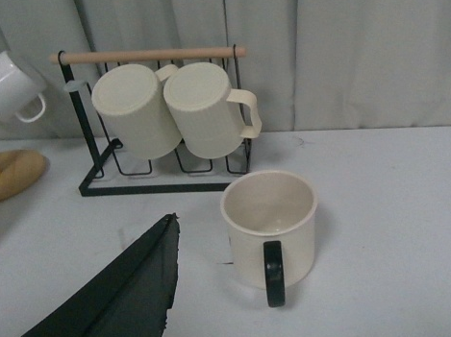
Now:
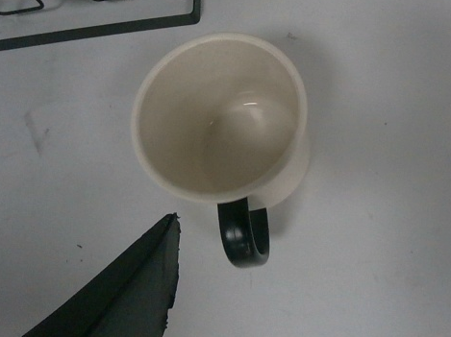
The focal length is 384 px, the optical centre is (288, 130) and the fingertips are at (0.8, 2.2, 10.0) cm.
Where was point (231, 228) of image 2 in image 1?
[269, 261]
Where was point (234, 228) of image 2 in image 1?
[271, 262]
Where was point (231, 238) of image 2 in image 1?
[269, 268]
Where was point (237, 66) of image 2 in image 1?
[275, 194]
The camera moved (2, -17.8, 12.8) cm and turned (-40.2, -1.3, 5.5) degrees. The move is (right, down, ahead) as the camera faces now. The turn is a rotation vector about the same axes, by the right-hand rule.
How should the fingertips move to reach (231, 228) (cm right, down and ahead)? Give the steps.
Same point in image 1: (269, 261)
Lens distortion: small
Corrected for the turn = (269, 261) rotated by (40.2, 1.3, -5.5) degrees = (277, -19)
Disparity in y = -19 − 228 = -247 px
Pixels from centre = -19 − 130 = -149 px
Depth = (focal length × move down − pixels from centre × move ahead) / disparity = (384 × (-17.8) − (-149) × 12.8) / (-247) = (-6835.2 − (-1907.2)) / (-247) = -4928 / (-247) = 20.0 cm
Right of the camera = (x − centre x) × depth / focal length = (231 − 288) × 20.0 / 384 = -3.0 cm
Down from the camera = (y − centre y) × depth / focal length = (228 − 130) × 20.0 / 384 = 5.1 cm
From the fingertips = (right, down, depth) − fingertips = (-3.0, 5.1, 20.0) − (0.8, 2.2, 10.0) = (-3.8, 2.9, 10.0) cm
Would the fingertips close on that exact spot? no
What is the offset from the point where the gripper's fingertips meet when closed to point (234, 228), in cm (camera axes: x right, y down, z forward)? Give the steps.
Same point in image 1: (271, 262)
Lens distortion: small
Corrected for the turn = (271, 262) rotated by (40.2, 1.3, -5.5) degrees = (279, -18)
Disparity in y = -18 − 228 = -246 px
Pixels from centre = -18 − 130 = -148 px
Depth = (focal length × move down − pixels from centre × move ahead) / disparity = (384 × (-17.8) − (-148) × 12.8) / (-246) = (-6835.2 − (-1894.4)) / (-246) = -4940.8 / (-246) = 20.1 cm
Right of the camera = (x − centre x) × depth / focal length = (234 − 288) × 20.1 / 384 = -2.8 cm
Down from the camera = (y − centre y) × depth / focal length = (228 − 130) × 20.1 / 384 = 5.1 cm
From the fingertips = (right, down, depth) − fingertips = (-2.8, 5.1, 20.1) − (0.8, 2.2, 10.0) = (-3.6, 2.9, 10.1) cm
Would the fingertips close on that exact spot? no
